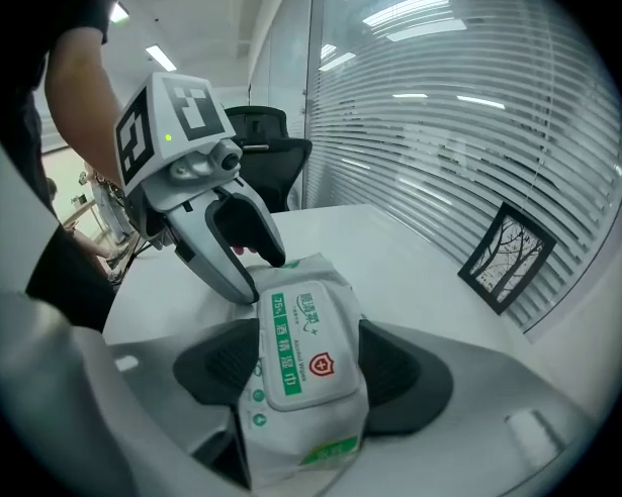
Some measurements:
Prompt: How far is the green-printed flip lid from where the picture was taken?
Response: 10.6 centimetres.

Prompt: Identify whichever of the surface at x=173, y=230 and the surface at x=233, y=195 lies farther from the camera.
Response: The surface at x=233, y=195.

